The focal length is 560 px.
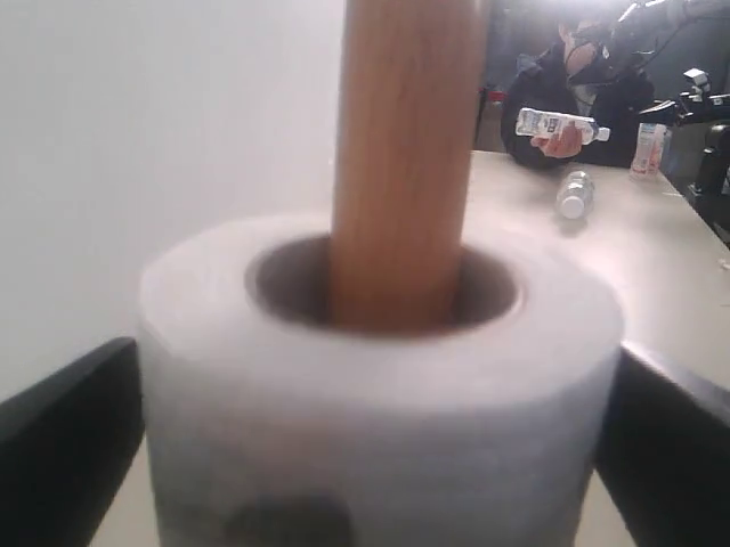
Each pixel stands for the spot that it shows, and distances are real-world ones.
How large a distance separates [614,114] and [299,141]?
1035 millimetres

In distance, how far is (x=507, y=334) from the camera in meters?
0.082

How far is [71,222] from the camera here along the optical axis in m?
0.487

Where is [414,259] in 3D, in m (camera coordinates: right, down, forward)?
(0.009, 0.002, 0.094)

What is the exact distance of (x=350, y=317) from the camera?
3.91 inches

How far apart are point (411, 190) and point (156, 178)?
20.70 inches

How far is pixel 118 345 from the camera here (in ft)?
0.352

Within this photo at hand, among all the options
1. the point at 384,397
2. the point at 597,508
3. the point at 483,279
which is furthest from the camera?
the point at 597,508

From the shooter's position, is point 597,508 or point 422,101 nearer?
point 422,101

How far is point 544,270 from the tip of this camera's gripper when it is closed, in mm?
45

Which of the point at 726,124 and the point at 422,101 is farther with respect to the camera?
the point at 726,124

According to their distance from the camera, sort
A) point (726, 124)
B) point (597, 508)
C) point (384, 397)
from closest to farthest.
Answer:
1. point (384, 397)
2. point (597, 508)
3. point (726, 124)

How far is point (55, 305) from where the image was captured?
0.492 metres

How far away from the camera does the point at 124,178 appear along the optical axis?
0.529m

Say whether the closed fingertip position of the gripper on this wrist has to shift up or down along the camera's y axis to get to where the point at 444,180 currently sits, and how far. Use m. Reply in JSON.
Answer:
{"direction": "up", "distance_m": 0.043}

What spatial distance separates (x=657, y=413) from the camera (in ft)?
0.286

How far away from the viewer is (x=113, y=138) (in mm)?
506

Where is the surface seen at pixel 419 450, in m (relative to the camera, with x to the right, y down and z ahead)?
(0.007, 0.025, 0.069)

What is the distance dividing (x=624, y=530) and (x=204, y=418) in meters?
0.074

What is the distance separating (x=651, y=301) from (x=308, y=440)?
30.93 inches

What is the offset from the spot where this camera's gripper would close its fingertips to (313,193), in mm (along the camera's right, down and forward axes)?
(-80, -119, 765)

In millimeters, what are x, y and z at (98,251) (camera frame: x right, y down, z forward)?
(-244, 3, 522)

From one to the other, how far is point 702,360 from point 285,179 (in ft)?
1.816

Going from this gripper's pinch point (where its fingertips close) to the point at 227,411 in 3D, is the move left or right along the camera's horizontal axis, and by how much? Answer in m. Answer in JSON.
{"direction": "left", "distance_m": 0.018}

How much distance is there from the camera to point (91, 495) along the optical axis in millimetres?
89

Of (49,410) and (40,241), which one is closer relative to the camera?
(49,410)
